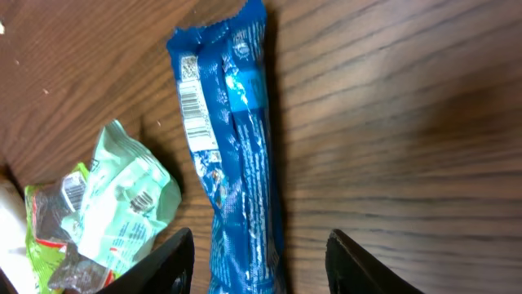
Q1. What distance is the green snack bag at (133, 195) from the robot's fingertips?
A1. 4.6 inches in a straight line.

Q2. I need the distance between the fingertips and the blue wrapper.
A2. roughly 3.3 inches

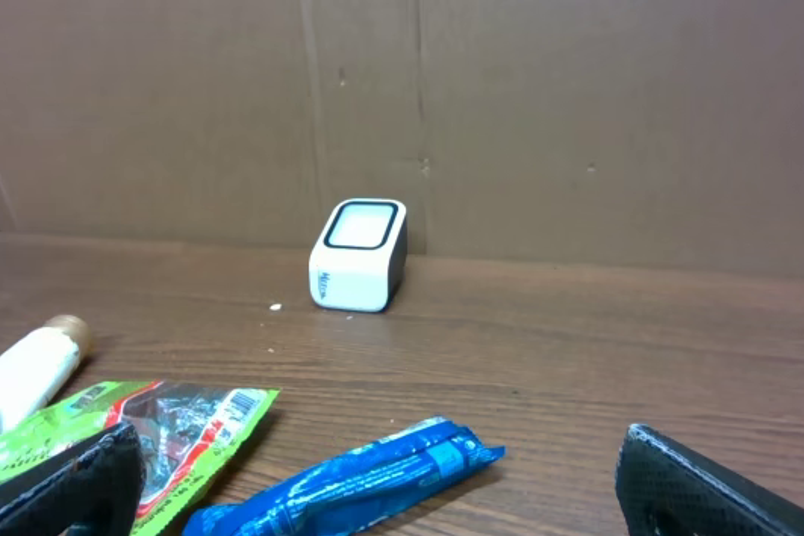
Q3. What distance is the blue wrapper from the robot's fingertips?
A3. 7.9 inches in a straight line.

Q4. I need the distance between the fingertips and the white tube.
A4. roughly 16.5 inches

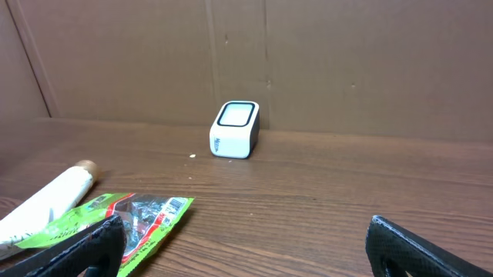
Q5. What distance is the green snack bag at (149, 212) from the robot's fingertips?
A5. 11.7 inches in a straight line.

